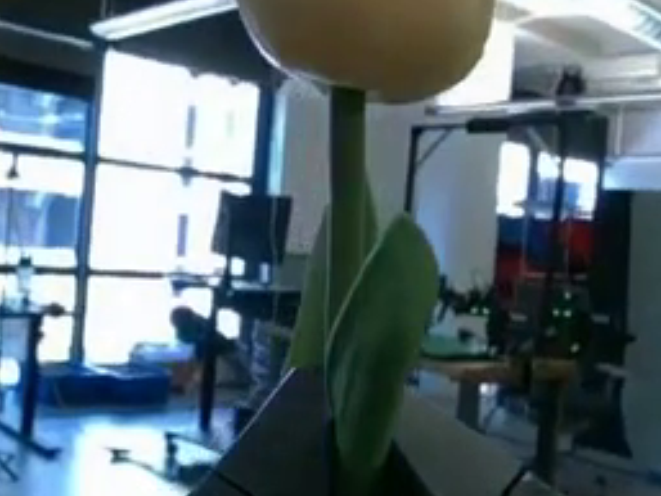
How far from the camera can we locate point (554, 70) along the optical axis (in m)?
5.930

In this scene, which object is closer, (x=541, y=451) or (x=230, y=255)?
(x=541, y=451)

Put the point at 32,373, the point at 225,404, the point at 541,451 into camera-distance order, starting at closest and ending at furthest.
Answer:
the point at 541,451 < the point at 32,373 < the point at 225,404

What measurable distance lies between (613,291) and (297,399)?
17.245 feet

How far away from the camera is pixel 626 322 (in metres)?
4.927

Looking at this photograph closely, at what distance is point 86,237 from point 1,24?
4.600 feet

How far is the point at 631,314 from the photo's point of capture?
16.367ft

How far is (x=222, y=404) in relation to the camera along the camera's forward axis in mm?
4994

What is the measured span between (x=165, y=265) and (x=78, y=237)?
0.620 m

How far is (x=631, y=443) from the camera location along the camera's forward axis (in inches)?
193.22

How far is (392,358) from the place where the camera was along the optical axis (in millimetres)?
83

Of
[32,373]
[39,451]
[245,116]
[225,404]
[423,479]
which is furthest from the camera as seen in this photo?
[245,116]

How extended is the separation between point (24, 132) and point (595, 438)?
3954 mm

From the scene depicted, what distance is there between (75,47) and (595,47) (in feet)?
11.578

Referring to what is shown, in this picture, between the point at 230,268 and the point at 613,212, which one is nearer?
the point at 230,268

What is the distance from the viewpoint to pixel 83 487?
374.0 centimetres

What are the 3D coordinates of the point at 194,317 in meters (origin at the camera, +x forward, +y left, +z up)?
(5.419, 0.900, -0.455)

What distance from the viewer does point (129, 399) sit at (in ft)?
17.081

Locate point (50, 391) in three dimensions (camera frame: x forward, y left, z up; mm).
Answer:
(4983, 1720, -881)

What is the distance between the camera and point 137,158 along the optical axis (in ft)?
17.971

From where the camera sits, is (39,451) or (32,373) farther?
(32,373)

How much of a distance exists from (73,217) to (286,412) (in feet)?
17.892

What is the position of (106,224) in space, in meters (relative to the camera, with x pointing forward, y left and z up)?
(5.361, 1.464, 0.150)
